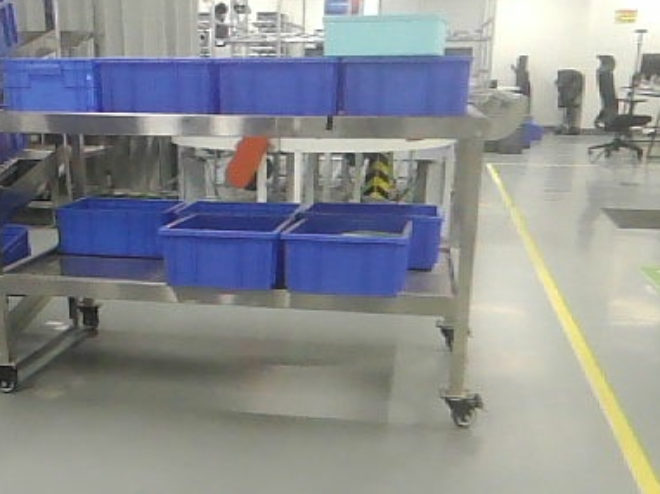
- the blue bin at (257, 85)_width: 13.6 centimetres
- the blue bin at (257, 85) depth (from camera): 219.3 centimetres
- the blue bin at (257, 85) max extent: 30.7 centimetres
